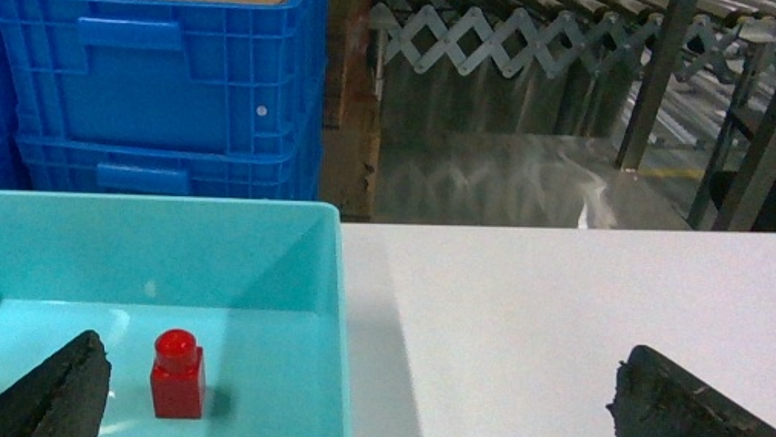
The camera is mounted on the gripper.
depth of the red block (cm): 38.6
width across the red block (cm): 3.2
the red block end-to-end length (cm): 6.0
